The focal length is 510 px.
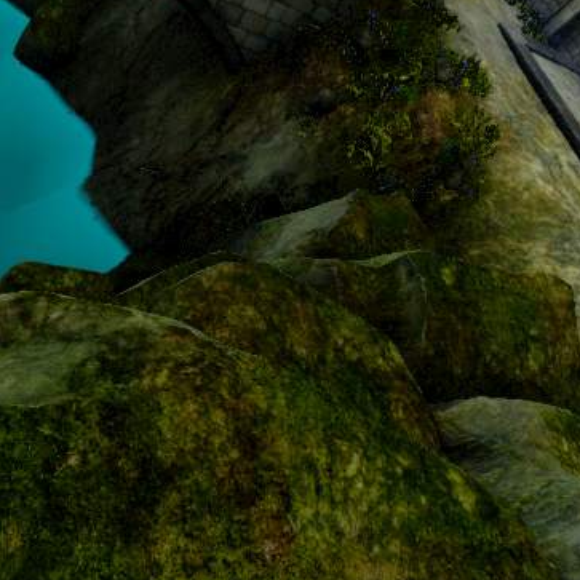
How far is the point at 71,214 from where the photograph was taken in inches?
570

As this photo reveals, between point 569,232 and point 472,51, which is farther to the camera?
point 472,51

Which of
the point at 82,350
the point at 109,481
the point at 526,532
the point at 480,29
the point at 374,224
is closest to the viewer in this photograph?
the point at 109,481

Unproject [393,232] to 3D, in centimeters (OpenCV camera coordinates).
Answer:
(195, -111, 967)

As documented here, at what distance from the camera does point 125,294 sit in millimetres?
6335

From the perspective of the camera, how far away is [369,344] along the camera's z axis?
563cm

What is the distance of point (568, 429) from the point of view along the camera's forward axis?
5.24 m

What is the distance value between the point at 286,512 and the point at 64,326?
1969 millimetres

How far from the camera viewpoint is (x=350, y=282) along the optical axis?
23.5 ft

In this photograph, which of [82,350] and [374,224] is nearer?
[82,350]

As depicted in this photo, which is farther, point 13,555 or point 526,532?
point 526,532

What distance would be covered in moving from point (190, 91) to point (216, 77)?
34.1 inches

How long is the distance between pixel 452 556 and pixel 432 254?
4926 millimetres

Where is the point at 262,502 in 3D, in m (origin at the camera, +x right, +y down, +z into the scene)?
(-0.15, 1.14, 2.83)

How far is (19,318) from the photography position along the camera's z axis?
3700 millimetres

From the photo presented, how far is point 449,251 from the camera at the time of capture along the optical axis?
10953 millimetres

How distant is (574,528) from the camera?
3.80 meters

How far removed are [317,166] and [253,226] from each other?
2.10 m

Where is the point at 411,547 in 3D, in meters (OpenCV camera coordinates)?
(0.72, 1.53, 3.15)

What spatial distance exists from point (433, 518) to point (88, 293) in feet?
22.0

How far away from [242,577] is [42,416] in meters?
1.29

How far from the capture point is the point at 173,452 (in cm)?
274

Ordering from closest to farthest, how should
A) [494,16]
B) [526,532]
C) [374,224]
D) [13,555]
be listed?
[13,555] < [526,532] < [374,224] < [494,16]
